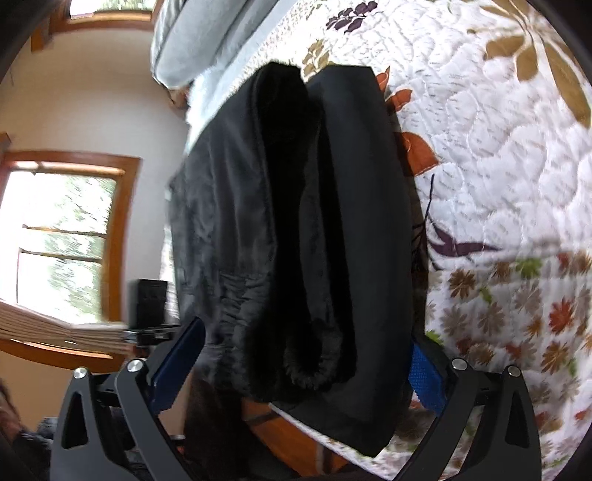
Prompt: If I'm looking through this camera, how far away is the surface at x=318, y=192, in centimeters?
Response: 9.4

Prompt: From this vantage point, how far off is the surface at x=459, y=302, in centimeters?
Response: 7.6

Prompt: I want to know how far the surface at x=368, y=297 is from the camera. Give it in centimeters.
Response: 8.5

